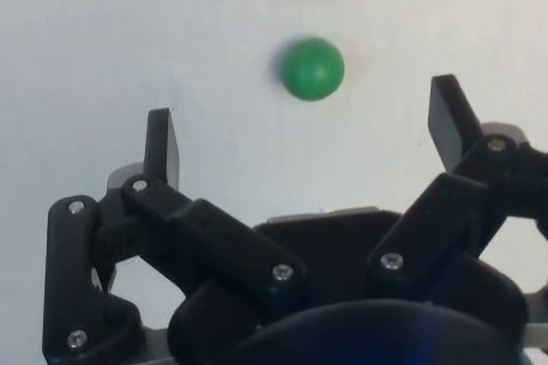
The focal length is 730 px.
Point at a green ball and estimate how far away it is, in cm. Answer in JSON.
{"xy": [312, 70], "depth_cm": 49.9}
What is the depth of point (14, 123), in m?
0.583
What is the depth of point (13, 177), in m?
0.621
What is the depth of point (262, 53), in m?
0.533
